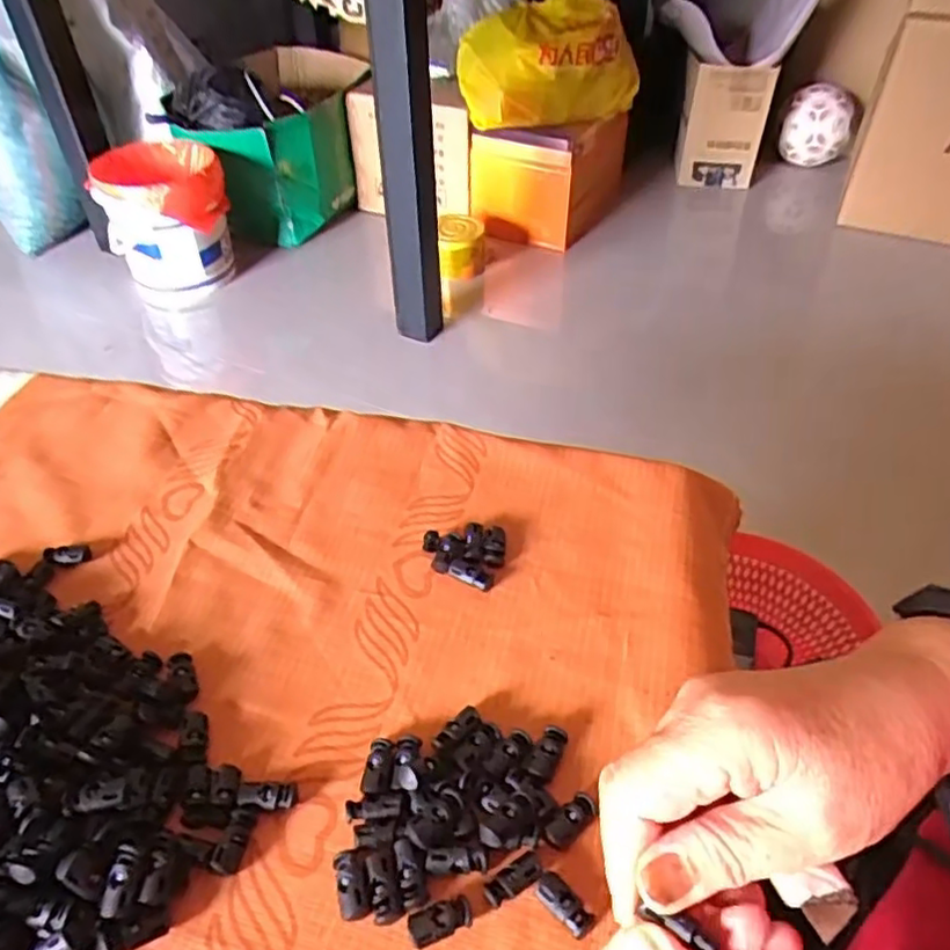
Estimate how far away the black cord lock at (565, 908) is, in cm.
32.0
